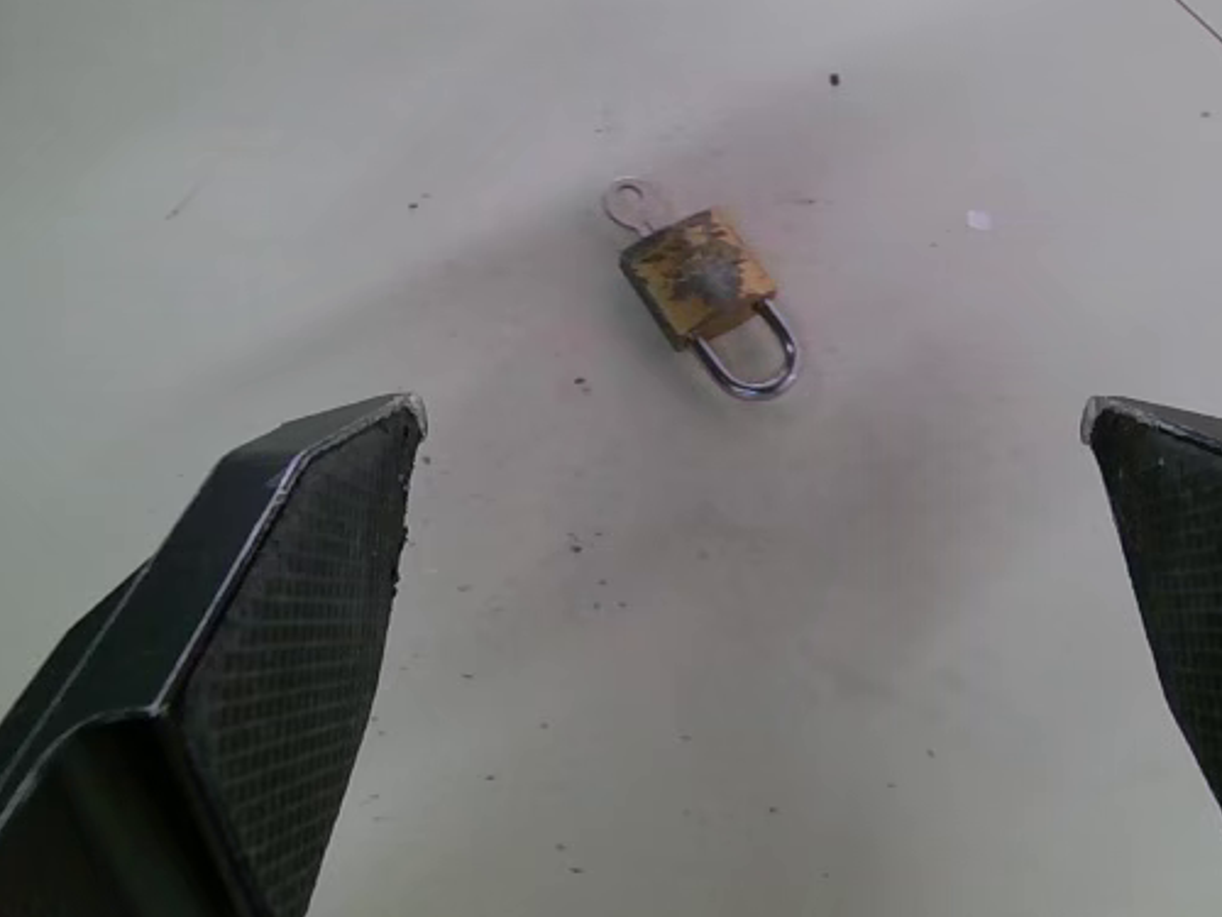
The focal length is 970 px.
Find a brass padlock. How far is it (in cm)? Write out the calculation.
Location: (687, 267)
Endpoints: (656, 317), (751, 253)
Apparent size = sqrt((751 - 656)^2 + (317 - 253)^2) = 115 px
Physical size ≈ 2.2 cm
Depth = focal length * physical size / apparent size = 970 * 2.2 / 115 = 18.6 cm
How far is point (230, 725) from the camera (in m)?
0.061
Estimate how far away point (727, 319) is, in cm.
18.2
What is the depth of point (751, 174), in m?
0.205
